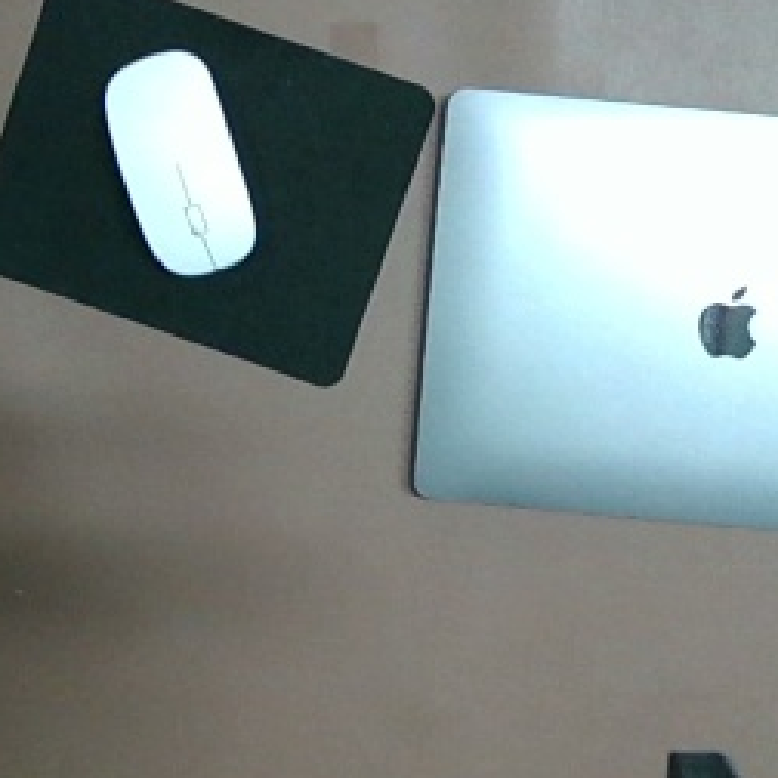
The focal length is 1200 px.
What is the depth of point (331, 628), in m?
0.63
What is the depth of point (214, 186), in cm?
59.7
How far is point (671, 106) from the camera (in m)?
0.61
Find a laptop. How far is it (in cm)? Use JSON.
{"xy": [745, 319], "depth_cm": 61.2}
